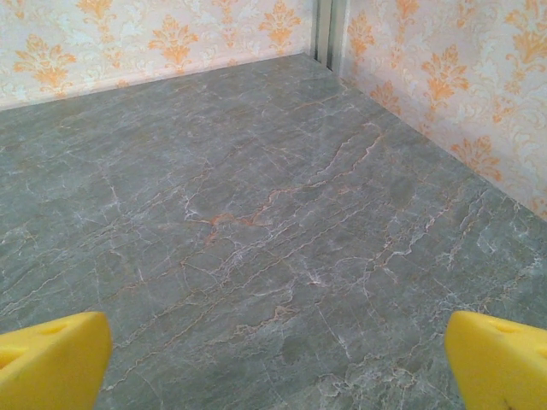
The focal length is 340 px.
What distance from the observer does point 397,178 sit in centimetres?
26.7

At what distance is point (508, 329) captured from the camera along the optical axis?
78 mm

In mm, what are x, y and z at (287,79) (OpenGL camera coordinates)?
(13, 148, -403)

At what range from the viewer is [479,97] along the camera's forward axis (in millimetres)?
304

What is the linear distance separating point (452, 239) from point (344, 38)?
0.344m

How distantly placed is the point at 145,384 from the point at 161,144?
0.209m

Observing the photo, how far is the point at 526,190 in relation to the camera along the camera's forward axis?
0.287 m

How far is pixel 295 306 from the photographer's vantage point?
0.614 feet

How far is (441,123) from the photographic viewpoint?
13.84 inches

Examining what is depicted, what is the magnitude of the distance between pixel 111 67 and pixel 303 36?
25.8 centimetres

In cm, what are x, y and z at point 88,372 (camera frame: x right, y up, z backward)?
(-4.8, -4.3, -8.4)

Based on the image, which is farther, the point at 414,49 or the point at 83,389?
the point at 414,49

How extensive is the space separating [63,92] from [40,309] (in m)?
0.301

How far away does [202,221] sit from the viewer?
0.773 ft

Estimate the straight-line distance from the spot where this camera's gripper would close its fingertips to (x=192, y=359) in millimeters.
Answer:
96

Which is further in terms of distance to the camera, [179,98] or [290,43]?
[290,43]

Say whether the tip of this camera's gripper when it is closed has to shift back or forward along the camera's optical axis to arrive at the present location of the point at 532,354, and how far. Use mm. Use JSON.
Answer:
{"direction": "back", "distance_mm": 26}

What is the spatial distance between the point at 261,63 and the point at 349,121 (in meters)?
0.180

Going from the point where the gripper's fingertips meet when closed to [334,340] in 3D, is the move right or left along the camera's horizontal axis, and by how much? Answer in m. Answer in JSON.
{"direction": "right", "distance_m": 0.029}

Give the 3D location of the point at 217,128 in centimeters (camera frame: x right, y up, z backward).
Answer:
(-5.8, 7.2, -32.5)

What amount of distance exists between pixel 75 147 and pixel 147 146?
68mm

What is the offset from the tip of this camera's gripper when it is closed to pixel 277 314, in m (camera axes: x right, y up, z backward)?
(0.000, -0.027, -0.090)

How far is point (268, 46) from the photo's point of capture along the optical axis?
460mm

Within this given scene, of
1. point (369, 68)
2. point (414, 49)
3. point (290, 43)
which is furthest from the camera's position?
point (290, 43)

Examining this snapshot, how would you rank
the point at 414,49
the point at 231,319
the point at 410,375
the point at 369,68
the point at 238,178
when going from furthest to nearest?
the point at 369,68, the point at 414,49, the point at 238,178, the point at 231,319, the point at 410,375

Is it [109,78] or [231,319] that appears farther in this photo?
[109,78]

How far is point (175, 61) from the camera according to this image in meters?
0.422
